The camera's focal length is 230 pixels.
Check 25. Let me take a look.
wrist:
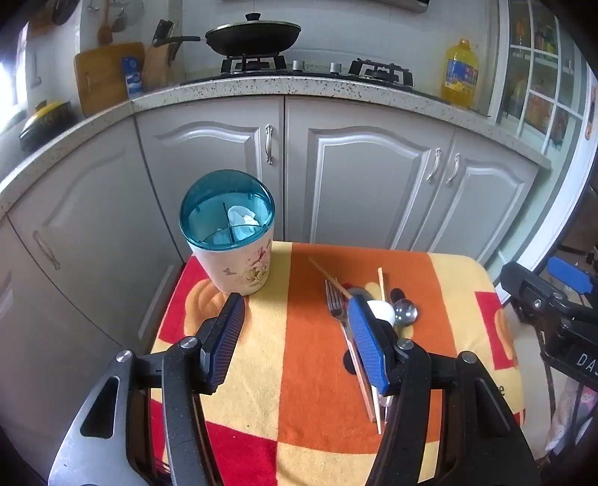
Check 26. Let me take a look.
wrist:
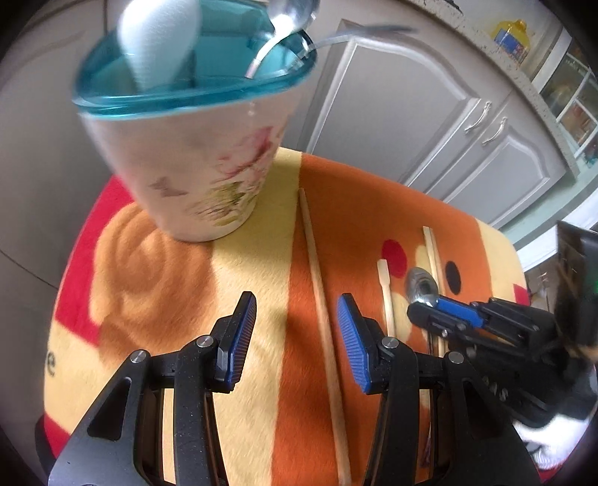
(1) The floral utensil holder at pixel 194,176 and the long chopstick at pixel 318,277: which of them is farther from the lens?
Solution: the long chopstick
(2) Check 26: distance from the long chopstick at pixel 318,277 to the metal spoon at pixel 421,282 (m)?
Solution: approx. 0.086 m
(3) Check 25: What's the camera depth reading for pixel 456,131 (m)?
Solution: approx. 0.437 m
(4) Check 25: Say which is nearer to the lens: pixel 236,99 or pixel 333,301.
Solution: pixel 333,301
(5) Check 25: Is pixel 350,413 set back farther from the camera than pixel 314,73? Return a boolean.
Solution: false
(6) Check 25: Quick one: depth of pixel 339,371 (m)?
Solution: approx. 0.249 m
